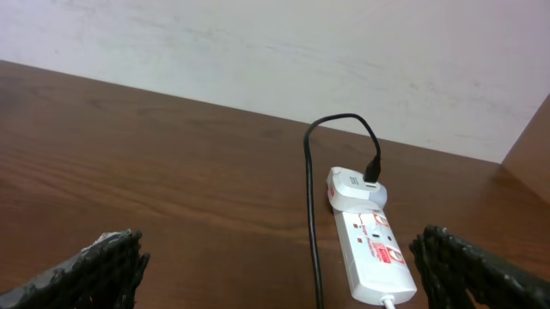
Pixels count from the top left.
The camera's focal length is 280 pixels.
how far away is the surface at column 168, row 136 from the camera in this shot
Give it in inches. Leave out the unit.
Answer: 18.2
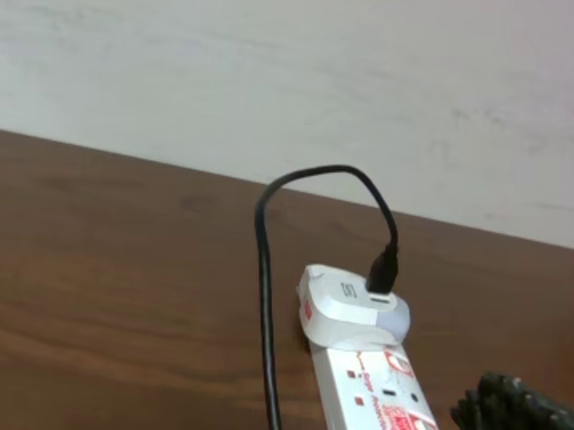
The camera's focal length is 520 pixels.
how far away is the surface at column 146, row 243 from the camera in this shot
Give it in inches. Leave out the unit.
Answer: 17.2
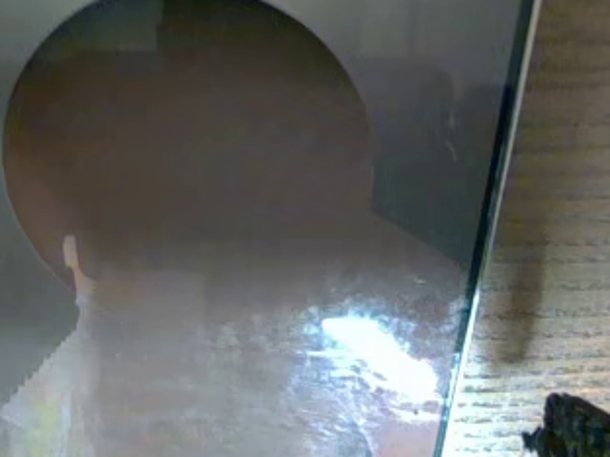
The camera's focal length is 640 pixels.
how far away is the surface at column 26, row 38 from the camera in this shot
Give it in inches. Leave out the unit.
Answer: 2.9
